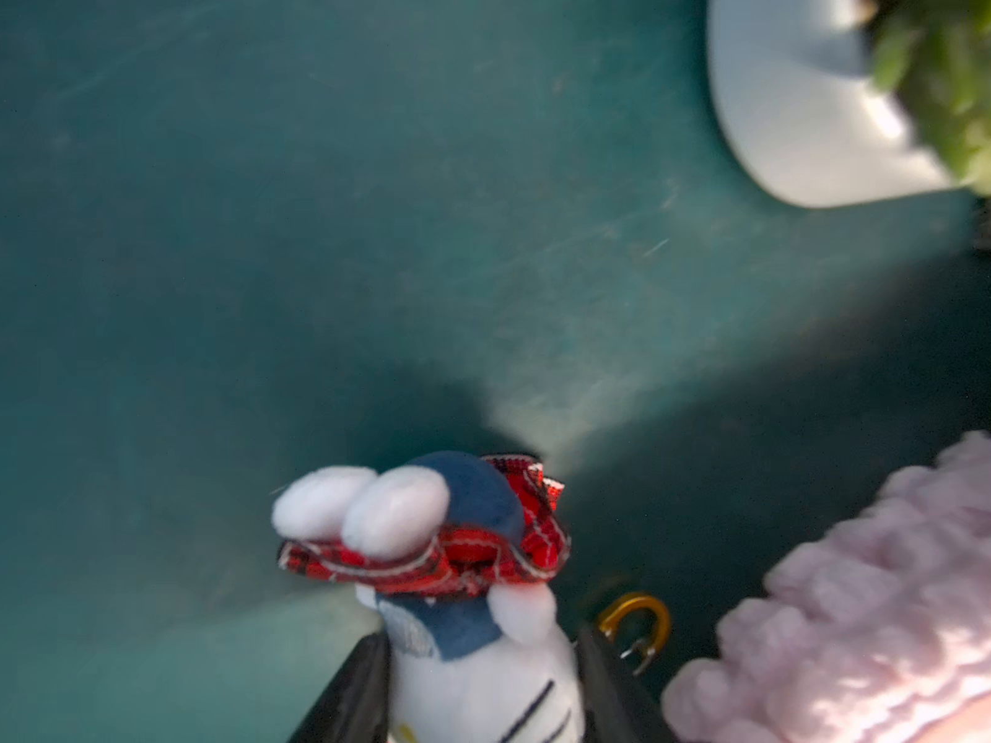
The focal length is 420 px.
The lateral shift required before the jaws line up with the clasp at (638, 616) is 0.048 m right.
The doll at (476, 694) lies roughly 0.018 m from the fingertips.
The separation between the fingertips and the tartan cloth ribbon at (459, 567) measures 0.024 m.
The clasp at (638, 616) lies at roughly 0.131 m from the camera.
